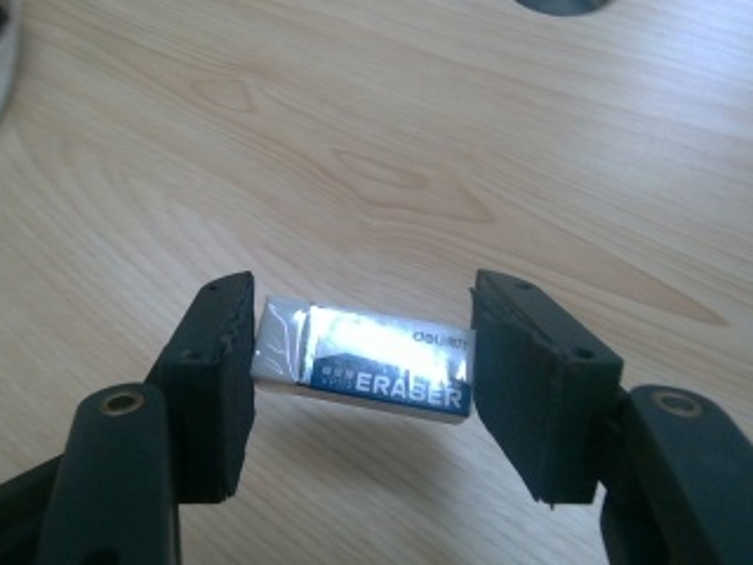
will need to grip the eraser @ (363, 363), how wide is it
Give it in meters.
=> Roughly 0.015 meters
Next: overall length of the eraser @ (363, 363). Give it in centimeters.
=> Roughly 3.6 centimeters
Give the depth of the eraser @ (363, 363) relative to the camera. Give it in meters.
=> Roughly 0.083 meters
